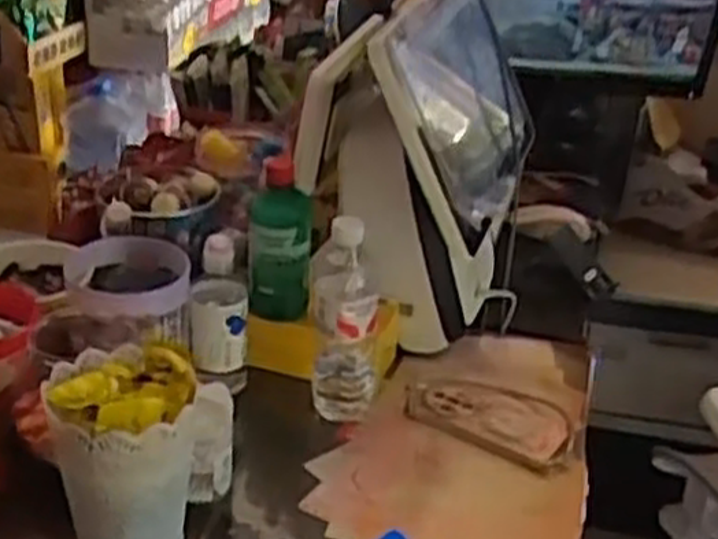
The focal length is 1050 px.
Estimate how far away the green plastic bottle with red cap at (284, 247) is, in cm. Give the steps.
Opposite edges: (283, 151), (277, 321)
Real span ≈ 18.4 cm
Apparent span = √((283 − 277)² + (321 − 151)²) = 170 px
Distance from the camera = focal length × real span ÷ apparent span = 1050 × 18.4 ÷ 170 = 113.6 cm
